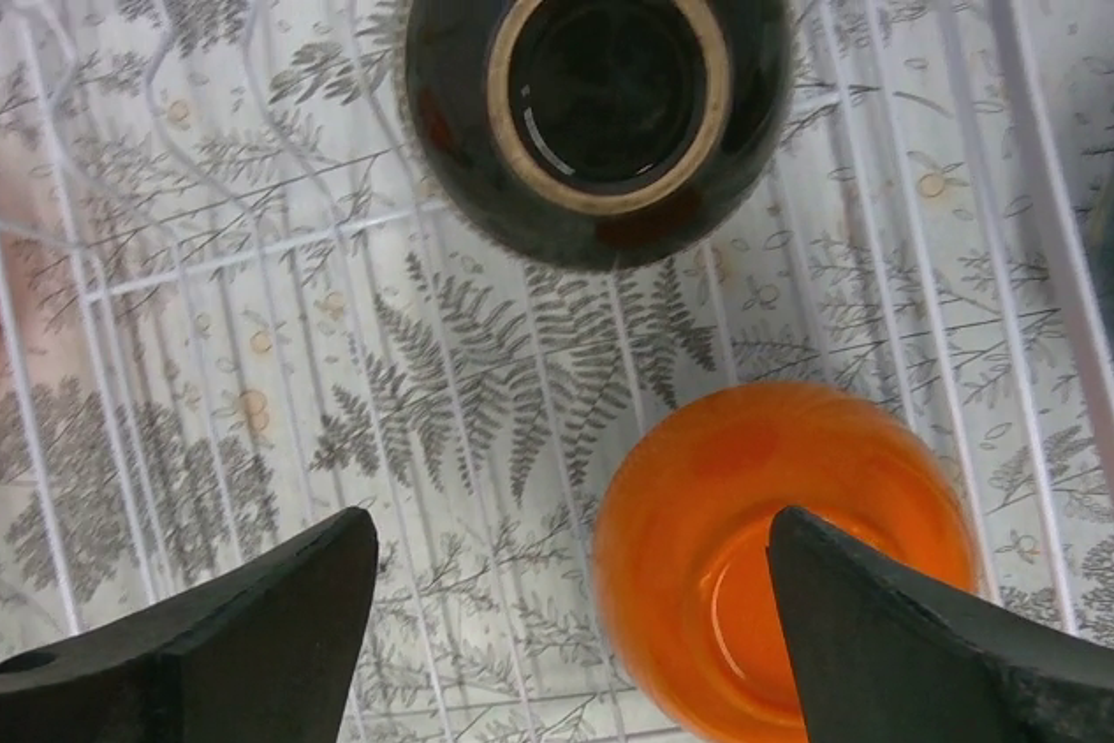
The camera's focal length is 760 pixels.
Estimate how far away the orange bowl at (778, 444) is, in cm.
21.4
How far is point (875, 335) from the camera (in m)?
0.262
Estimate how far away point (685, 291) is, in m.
0.270
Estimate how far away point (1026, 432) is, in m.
0.256
